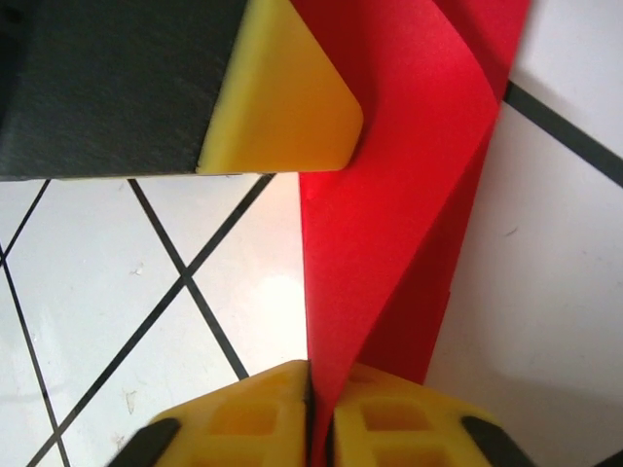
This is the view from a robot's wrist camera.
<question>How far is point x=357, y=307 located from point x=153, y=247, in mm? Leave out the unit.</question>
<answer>88</answer>
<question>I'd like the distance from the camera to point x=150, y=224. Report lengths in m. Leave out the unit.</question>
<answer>0.141</answer>
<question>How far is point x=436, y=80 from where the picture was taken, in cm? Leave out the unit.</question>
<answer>8.5</answer>
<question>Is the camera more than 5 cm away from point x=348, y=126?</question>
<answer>yes</answer>
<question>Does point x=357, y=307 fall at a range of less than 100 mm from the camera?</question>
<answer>yes</answer>
